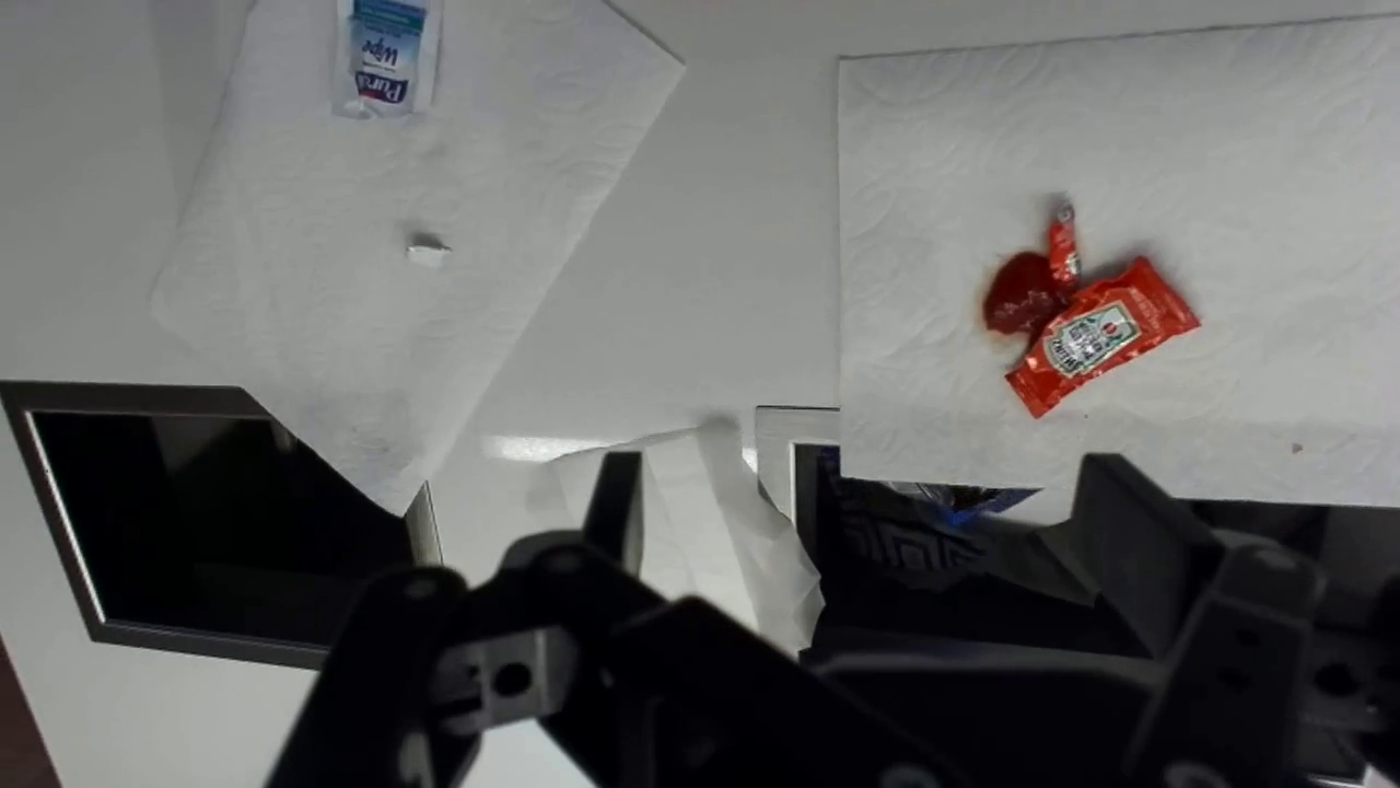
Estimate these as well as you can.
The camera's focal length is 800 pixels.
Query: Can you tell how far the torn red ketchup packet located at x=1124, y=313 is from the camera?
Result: The image puts the torn red ketchup packet located at x=1124, y=313 at a depth of 0.313 m.
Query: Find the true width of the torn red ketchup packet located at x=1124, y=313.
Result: To grasp the torn red ketchup packet located at x=1124, y=313, the gripper must open about 0.034 m.
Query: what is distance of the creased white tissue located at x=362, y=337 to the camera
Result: The camera's distance to the creased white tissue located at x=362, y=337 comes out to 0.413 m.
